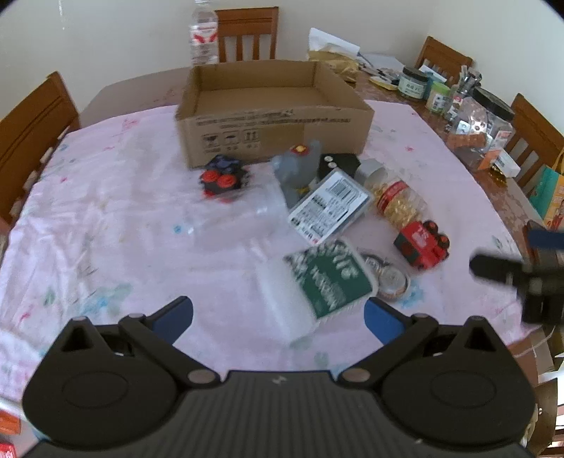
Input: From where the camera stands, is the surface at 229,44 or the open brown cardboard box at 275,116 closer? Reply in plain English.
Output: The open brown cardboard box at 275,116.
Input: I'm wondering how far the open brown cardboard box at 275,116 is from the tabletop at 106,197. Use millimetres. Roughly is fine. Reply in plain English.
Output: About 239 mm, straight-line.
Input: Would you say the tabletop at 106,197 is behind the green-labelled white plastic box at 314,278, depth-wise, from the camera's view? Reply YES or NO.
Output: YES
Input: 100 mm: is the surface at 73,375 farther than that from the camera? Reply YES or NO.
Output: NO
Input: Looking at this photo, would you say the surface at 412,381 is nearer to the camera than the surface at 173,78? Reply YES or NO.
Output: YES
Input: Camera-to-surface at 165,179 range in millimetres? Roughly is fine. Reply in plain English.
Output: It's 311 mm away.
